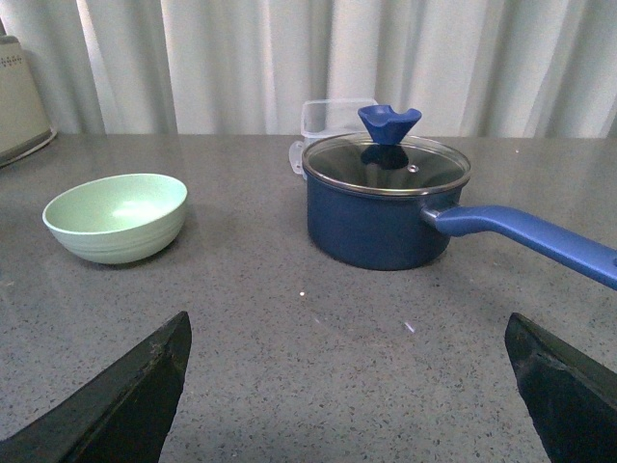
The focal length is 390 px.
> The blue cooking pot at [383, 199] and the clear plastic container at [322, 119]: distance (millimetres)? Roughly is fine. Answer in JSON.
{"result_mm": 465}
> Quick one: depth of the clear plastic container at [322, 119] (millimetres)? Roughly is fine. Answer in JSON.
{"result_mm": 753}
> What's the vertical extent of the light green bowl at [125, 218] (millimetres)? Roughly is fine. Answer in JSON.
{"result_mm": 57}
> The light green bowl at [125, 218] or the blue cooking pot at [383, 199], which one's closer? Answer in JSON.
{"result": "blue cooking pot"}
